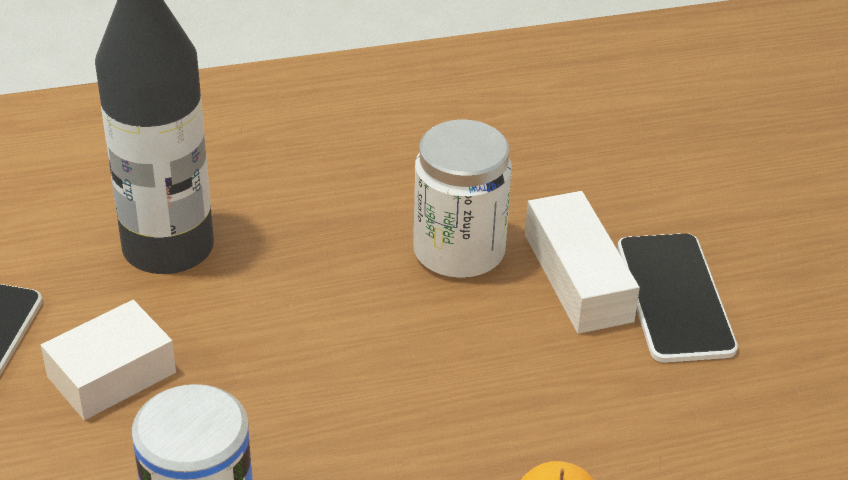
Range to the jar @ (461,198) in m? 1.2 metres.
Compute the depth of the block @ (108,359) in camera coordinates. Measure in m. 1.1 metres.
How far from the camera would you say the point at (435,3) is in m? 2.7 metres.
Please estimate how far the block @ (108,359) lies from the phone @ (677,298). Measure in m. 0.4 metres.
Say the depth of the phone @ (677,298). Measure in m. 1.2 metres.
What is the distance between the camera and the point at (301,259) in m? 1.3 metres.
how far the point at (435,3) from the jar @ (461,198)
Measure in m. 1.6 metres.
